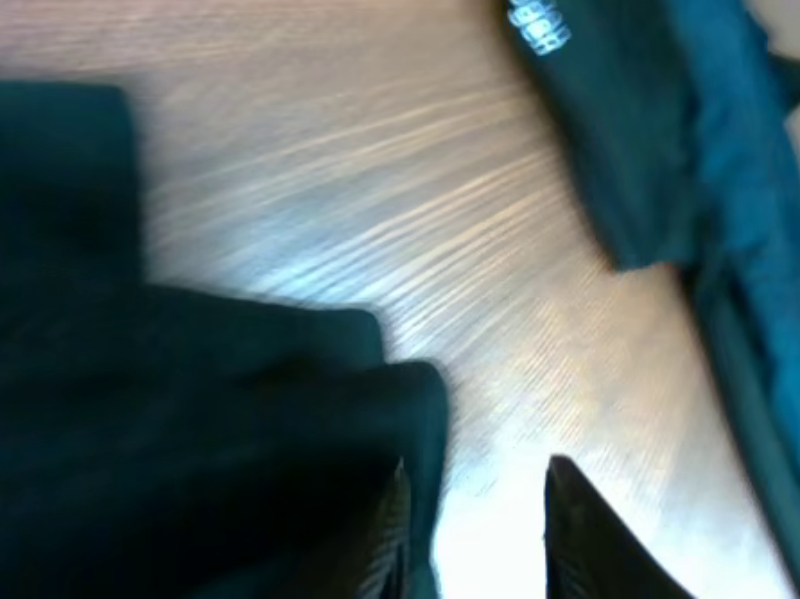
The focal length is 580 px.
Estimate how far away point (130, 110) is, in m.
0.106
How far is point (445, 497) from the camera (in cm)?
14.3
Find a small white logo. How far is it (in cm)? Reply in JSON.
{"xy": [535, 15], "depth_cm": 21.2}
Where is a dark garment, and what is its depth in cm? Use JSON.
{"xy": [164, 431], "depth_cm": 9.6}
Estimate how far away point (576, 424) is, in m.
0.196
